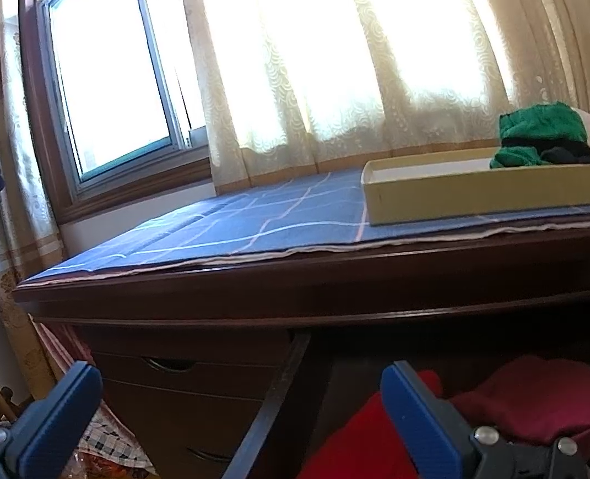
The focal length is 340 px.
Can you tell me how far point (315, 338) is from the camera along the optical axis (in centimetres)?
26.5

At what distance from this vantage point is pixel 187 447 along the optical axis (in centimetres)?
38.7

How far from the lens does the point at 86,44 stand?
96.2 centimetres

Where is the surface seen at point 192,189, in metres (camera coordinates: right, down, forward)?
(-0.287, -0.145, 0.921)

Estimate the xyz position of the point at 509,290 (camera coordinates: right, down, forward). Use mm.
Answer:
(143, 29, 188)

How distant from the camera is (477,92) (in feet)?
2.038

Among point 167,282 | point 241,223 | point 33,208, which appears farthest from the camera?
point 33,208

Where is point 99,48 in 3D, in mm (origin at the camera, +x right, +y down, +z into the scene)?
(-682, -739, 956)

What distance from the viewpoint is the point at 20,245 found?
1.004 metres

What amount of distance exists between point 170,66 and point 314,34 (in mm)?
500

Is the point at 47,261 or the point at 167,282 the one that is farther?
the point at 47,261

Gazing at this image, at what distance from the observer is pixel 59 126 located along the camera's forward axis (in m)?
1.079

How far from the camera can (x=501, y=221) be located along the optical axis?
19.9cm

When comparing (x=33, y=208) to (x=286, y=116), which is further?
(x=33, y=208)

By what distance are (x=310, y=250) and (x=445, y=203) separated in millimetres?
106

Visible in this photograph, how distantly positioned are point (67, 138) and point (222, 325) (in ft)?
4.192

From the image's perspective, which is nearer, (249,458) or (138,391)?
(249,458)

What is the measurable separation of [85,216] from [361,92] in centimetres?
103.7

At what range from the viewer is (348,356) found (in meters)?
0.340

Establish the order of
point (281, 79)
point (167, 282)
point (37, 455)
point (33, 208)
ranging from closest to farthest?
point (37, 455) → point (167, 282) → point (281, 79) → point (33, 208)

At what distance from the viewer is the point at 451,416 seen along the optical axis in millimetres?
76

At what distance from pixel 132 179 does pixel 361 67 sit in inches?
31.28

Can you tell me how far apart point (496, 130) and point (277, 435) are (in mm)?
756
